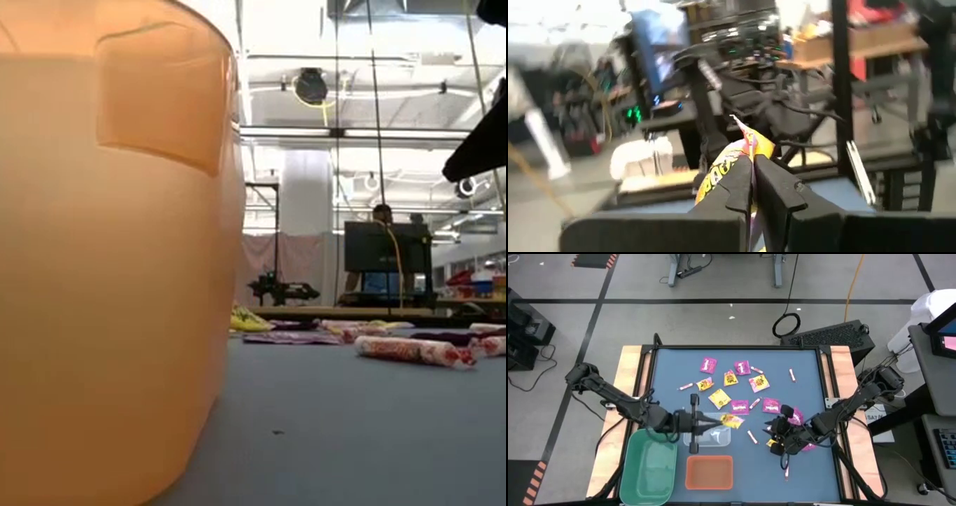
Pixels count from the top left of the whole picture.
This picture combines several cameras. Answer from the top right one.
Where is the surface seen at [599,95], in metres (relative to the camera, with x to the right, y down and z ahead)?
(-2.543, -0.621, 4.288)

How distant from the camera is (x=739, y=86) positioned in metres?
0.44

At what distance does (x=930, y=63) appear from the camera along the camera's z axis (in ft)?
1.80

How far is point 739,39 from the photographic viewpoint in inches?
163.45

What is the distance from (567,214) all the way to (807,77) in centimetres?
282.4

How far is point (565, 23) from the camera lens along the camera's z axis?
3.93m

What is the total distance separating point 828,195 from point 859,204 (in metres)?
0.07

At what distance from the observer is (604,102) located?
433.6cm

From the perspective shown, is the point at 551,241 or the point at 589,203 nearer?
the point at 551,241

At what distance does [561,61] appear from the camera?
398.4 centimetres

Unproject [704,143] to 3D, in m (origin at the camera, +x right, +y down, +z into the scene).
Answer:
(-0.079, 0.042, 0.612)

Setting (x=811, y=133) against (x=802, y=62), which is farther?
(x=802, y=62)

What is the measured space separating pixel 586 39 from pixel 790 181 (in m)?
5.16

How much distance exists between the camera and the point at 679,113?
114.3 cm

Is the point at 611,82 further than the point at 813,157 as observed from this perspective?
Yes

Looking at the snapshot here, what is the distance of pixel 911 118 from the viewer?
102.26 inches

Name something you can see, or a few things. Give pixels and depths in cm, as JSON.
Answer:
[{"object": "packet", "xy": [743, 143], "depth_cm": 11.2}]

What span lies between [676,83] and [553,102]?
3.88m
